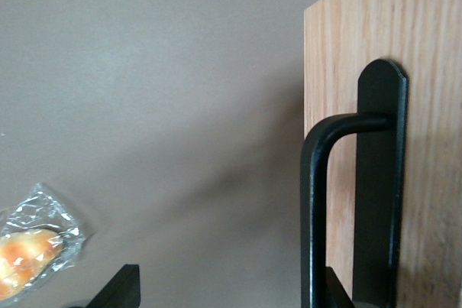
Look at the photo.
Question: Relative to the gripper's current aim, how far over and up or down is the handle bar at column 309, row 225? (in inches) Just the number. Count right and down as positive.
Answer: 1.5, -1.3

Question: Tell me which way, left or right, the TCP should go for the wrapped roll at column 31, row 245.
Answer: left

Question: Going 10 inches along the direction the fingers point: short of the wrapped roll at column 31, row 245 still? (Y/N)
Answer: N.

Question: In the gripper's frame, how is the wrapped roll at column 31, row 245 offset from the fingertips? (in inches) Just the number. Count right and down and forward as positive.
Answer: -8.4, 2.4, 5.5

